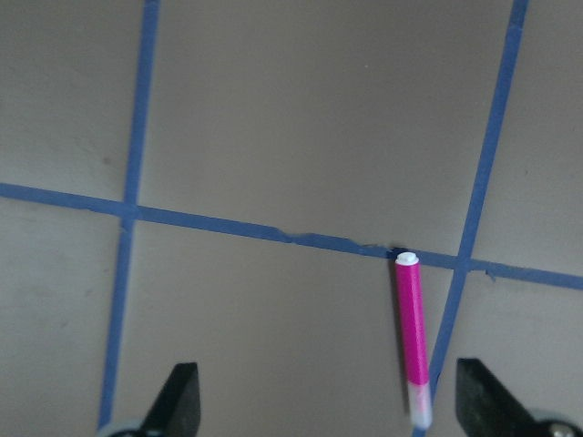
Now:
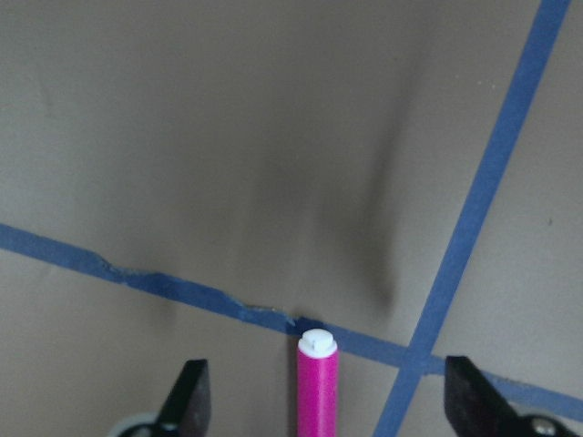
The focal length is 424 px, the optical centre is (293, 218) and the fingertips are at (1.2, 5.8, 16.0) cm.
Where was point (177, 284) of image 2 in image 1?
[322, 238]
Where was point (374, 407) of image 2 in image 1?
[442, 296]
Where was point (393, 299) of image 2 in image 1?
[444, 229]
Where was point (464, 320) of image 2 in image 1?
[486, 235]
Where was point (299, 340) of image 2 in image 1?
[395, 260]
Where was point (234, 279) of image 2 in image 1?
[354, 231]
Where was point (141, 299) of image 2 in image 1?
[303, 250]
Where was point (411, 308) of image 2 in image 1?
[455, 232]
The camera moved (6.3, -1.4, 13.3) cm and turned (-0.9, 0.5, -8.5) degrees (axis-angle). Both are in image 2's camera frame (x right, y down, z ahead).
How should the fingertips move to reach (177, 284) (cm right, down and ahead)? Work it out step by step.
Same point in image 1: (322, 238)
Lens distortion: small
Corrected for the turn = (322, 238) rotated by (0.9, -0.5, 8.5) degrees = (316, 235)
Disparity in x = 316 - 177 = 139 px
Pixels from centre = 316 - 293 = 23 px
Depth = (focal length × move right - pixels from centre × move ahead) / disparity = (424 × 6.3 - 23 × 13.3) / 139 = (2671.2 - 305.9) / 139 = 2365.3 / 139 = 17.0 cm
Right of the camera = (x - centre x) × depth / focal length = (177 - 293) × 17.0 / 424 = -4.7 cm
Down from the camera = (y - centre y) × depth / focal length = (284 - 218) × 17.0 / 424 = 2.6 cm
From the fingertips = (right, down, depth) - fingertips = (-4.7, 2.6, 17.0) - (1.2, 5.8, 16.0) = (-5.9, -3.2, 1.0) cm
Would closing now pinch that exact spot? no
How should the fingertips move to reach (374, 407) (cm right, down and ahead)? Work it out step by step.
Same point in image 1: (442, 296)
Lens distortion: small
Corrected for the turn = (442, 296) rotated by (0.9, -0.5, 8.5) degrees = (425, 310)
Disparity in y = 310 - 407 = -97 px
Pixels from centre = 310 - 218 = 92 px
Depth = (focal length × move down - pixels from centre × move ahead) / disparity = (424 × (-1.4) - 92 × 13.3) / (-97) = (-593.6 - 1223.6) / (-97) = -1817.2 / (-97) = 18.7 cm
Right of the camera = (x - centre x) × depth / focal length = (374 - 293) × 18.7 / 424 = 3.6 cm
Down from the camera = (y - centre y) × depth / focal length = (407 - 218) × 18.7 / 424 = 8.3 cm
From the fingertips = (right, down, depth) - fingertips = (3.6, 8.3, 18.7) - (1.2, 5.8, 16.0) = (2.4, 2.5, 2.7) cm
Would closing now pinch that exact spot? no
